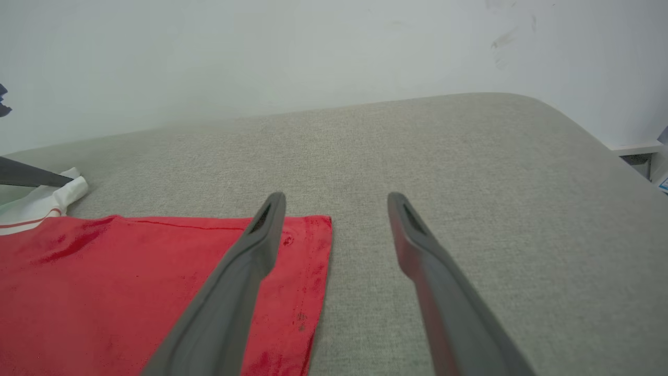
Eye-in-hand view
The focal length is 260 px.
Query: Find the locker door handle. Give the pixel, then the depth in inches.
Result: no locker door handle in this image
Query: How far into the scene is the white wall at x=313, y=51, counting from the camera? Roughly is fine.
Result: 19 inches
